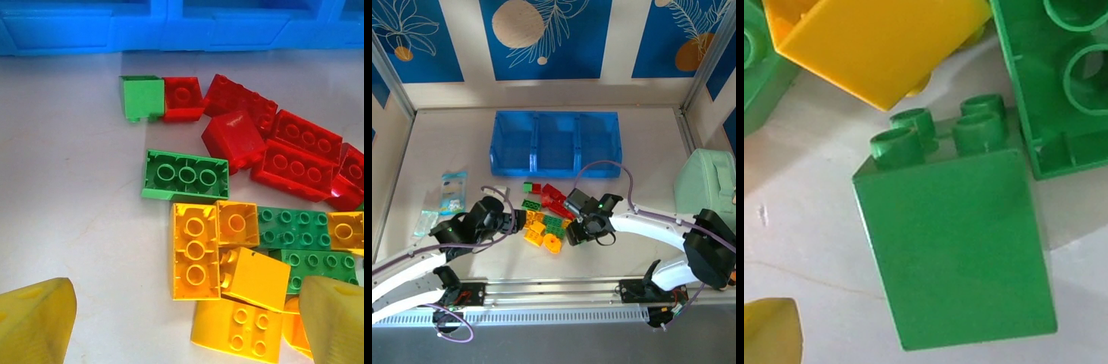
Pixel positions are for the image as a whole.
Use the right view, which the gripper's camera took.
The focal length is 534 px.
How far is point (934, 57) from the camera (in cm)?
10.9
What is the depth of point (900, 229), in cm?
9.9
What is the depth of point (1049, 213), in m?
0.13
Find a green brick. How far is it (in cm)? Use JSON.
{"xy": [954, 244], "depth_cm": 9.9}
